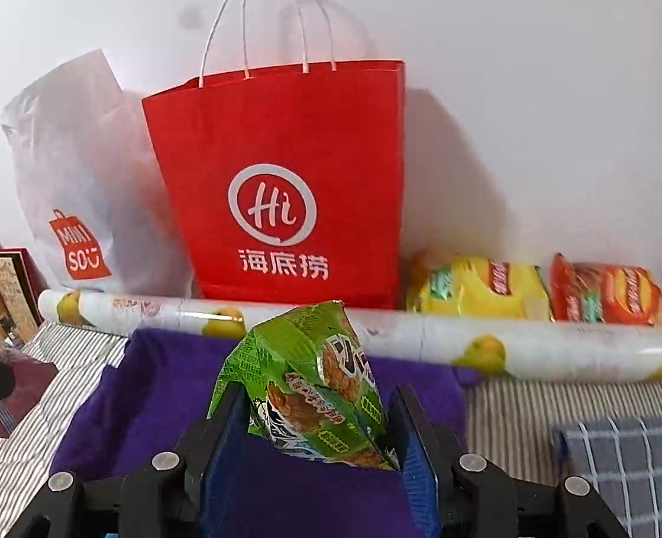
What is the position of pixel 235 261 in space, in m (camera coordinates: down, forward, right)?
(-0.008, 0.376, -0.101)

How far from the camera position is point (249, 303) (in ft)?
1.157

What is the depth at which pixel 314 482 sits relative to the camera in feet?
0.848

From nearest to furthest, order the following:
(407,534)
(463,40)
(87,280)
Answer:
(407,534)
(463,40)
(87,280)

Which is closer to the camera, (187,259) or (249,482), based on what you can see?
(249,482)

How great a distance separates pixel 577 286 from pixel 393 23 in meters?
0.360

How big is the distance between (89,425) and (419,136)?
0.454 m

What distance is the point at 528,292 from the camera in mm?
373

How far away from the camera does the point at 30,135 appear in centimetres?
25.6

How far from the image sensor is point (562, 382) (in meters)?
0.316

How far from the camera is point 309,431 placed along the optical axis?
9.7cm

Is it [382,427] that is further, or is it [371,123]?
[371,123]

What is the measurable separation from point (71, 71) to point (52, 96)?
0.033 metres

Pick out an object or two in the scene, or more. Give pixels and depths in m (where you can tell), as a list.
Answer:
- checked pillow [650,495]
- crumpled green snack bag [312,387]: 0.095 m

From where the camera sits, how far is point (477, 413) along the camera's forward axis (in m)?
0.308

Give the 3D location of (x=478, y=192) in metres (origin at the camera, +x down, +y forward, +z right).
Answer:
(-0.093, 0.401, 0.174)

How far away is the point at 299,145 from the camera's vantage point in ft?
0.927

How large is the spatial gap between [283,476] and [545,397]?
269 millimetres
